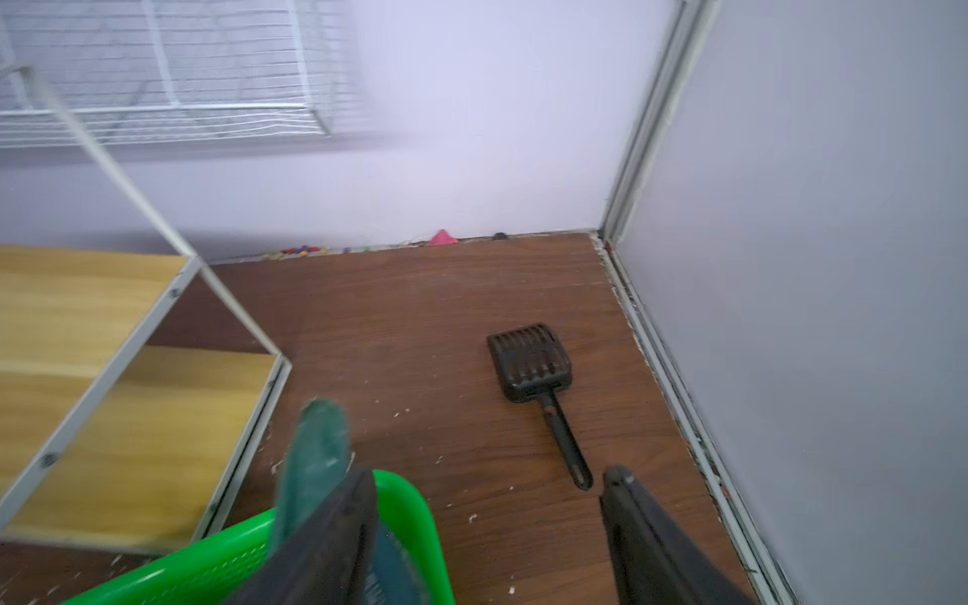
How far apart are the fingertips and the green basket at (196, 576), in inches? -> About 13 inches
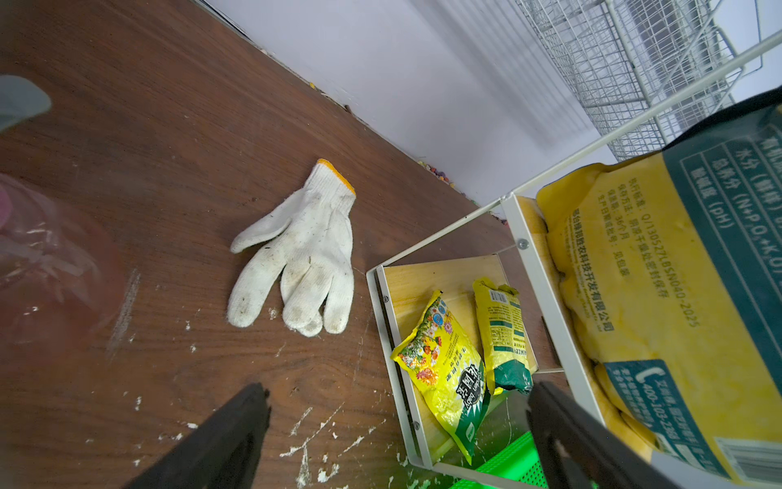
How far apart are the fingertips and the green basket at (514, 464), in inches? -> About 11 inches
